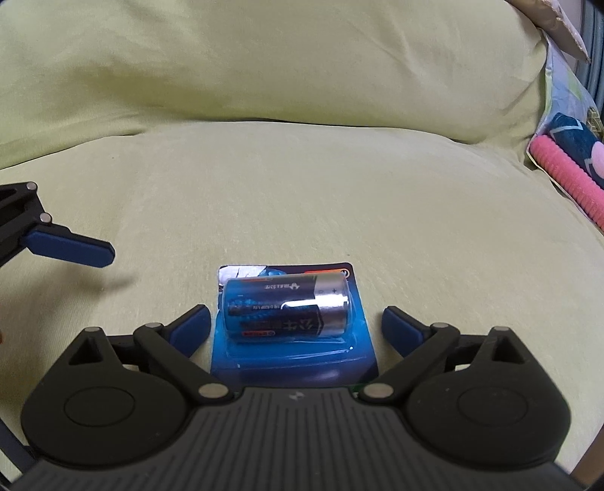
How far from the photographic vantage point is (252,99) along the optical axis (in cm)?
42.3

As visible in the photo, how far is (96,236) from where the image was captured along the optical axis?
19.0 cm

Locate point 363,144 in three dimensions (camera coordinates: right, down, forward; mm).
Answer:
(99, -140, 386)

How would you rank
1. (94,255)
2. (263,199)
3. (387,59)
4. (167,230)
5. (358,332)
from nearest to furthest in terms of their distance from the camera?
(358,332) → (94,255) → (167,230) → (263,199) → (387,59)

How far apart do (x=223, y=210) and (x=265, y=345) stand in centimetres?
14.6

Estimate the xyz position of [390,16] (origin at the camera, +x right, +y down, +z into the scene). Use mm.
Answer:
(164, -385, 350)

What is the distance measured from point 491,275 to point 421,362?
0.177 m

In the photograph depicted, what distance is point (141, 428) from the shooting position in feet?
0.132

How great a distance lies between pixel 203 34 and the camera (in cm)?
33.1

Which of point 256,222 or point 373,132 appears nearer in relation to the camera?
point 256,222

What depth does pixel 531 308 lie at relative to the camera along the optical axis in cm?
16.3

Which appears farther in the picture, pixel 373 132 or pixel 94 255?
pixel 373 132

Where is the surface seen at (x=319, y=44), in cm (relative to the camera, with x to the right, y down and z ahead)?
(3.9, -31.3, 37.1)

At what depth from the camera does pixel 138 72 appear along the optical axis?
33.6 cm

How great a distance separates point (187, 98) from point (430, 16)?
47.2 cm

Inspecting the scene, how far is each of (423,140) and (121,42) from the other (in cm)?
54.2

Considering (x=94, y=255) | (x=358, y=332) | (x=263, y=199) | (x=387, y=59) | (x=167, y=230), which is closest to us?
(x=358, y=332)

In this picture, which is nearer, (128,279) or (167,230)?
(128,279)

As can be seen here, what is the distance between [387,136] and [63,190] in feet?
1.572

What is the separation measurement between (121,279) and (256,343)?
0.112m

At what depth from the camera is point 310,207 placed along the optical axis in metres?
0.239

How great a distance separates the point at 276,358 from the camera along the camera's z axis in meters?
0.104

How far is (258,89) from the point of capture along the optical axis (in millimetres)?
412
